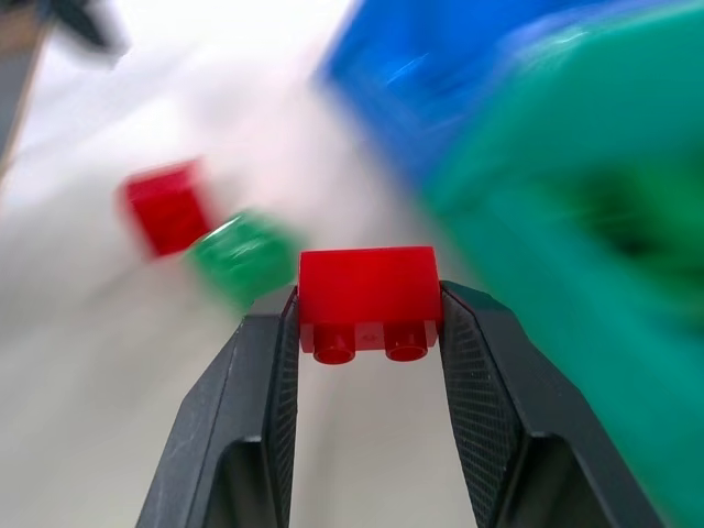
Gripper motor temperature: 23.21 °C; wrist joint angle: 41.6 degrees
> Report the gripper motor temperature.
23.21 °C
> What's the camera's distance to point (294, 400)? Tell me briefly.
The camera is separated from point (294, 400) by 8.2 centimeters.
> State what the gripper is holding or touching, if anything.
The gripper is holding a red toy brick with its studs facing down in the view.
> Point (199, 425) and the small red block near (367, 299): which of them is farther from the lens? Answer in a sentence.
Given point (199, 425) and the small red block near (367, 299), the farther one from the lens is the small red block near (367, 299).
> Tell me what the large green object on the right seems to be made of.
Smooth, shiny plastic
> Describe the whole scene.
Two dark gripper jaws hold a red studded brick in front of the camera. Behind it, a blurry red block and a blurry green block rest on a pale surface. Large green and blue objects fill the right side of the view.
